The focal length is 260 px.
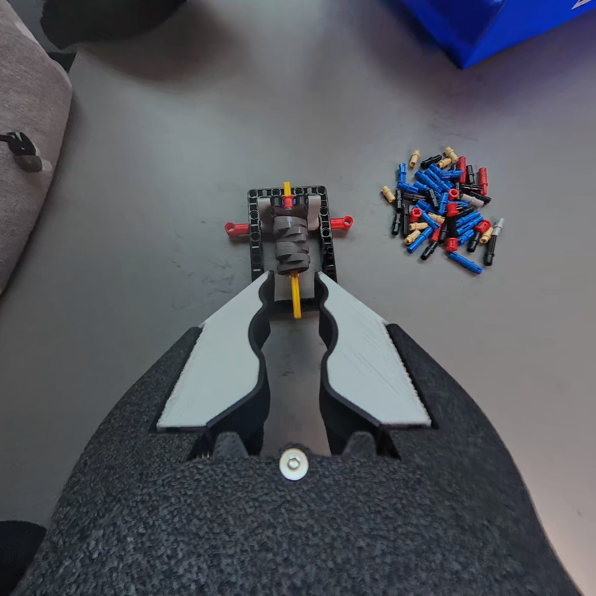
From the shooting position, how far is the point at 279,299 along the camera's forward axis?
0.17m

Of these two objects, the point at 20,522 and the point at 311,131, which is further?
the point at 311,131

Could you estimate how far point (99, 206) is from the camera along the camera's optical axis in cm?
18.4

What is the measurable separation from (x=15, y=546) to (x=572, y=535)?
0.977 feet

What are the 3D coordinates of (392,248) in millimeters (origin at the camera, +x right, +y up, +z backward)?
(68, 35, -186)

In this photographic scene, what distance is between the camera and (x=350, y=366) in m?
0.08

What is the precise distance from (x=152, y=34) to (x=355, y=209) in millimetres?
237

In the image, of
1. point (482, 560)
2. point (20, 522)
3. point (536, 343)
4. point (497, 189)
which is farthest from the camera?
point (497, 189)

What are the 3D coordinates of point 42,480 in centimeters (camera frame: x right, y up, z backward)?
(-14.4, -10.3, -14.1)

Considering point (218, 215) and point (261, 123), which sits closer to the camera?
point (218, 215)

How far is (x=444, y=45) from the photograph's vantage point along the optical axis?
0.23 meters

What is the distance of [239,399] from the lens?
6.8cm

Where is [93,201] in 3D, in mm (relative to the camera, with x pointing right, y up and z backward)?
(-149, 70, -184)

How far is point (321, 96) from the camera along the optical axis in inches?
8.52

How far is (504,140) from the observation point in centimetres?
21.3

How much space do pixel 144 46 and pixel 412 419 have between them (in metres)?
0.33

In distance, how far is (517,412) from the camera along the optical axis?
16.2 cm

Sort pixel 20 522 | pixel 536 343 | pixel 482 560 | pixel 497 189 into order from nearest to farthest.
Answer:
pixel 482 560, pixel 20 522, pixel 536 343, pixel 497 189

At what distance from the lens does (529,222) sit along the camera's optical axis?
0.641 feet

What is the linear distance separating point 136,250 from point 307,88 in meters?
0.19

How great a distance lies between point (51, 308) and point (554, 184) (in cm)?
37.8

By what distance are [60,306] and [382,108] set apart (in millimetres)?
284
